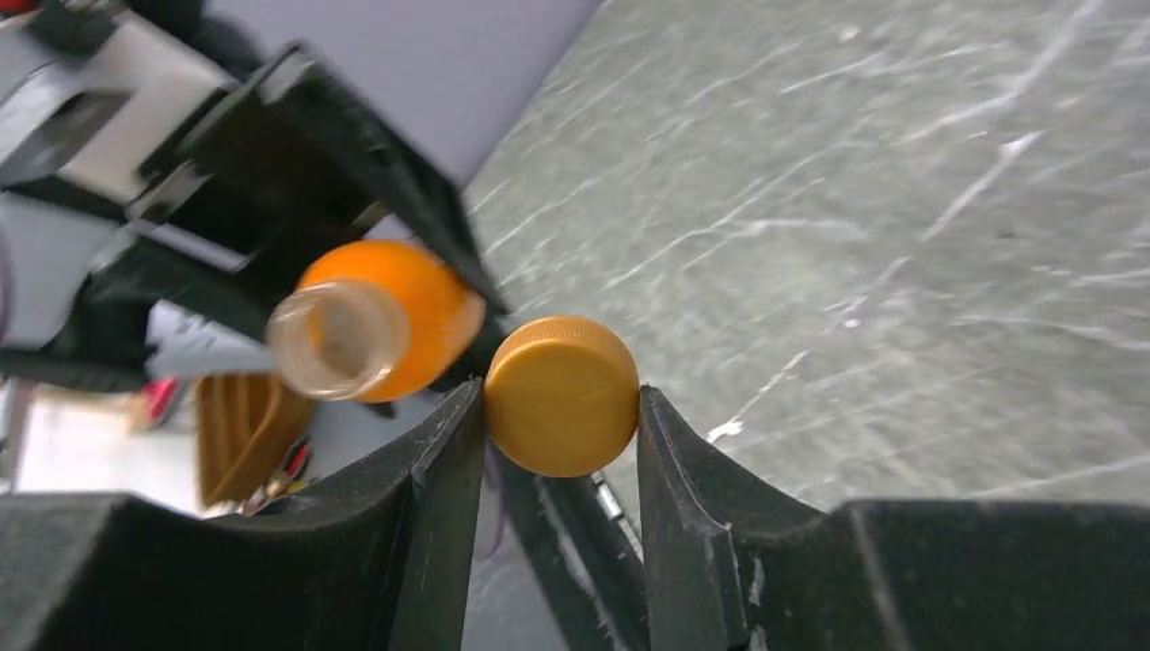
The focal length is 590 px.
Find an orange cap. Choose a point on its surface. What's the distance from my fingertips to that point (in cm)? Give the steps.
Where the fingertips would meet: at (562, 396), depth ≈ 14.9 cm
Orange cap: at (560, 389), depth ≈ 14.1 cm
Ahead = object depth - fingertip depth = 14.1 - 14.9 = -0.8 cm
Right of the fingertips ≈ 0.0 cm
Down from the fingertips ≈ -0.3 cm
Total distance = √(ahead² + right² + down²) = √((-0.8)² + 0.0² + (-0.3)²) = 0.9 cm
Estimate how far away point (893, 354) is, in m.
0.43
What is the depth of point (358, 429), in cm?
84.1
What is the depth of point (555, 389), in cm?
14.1
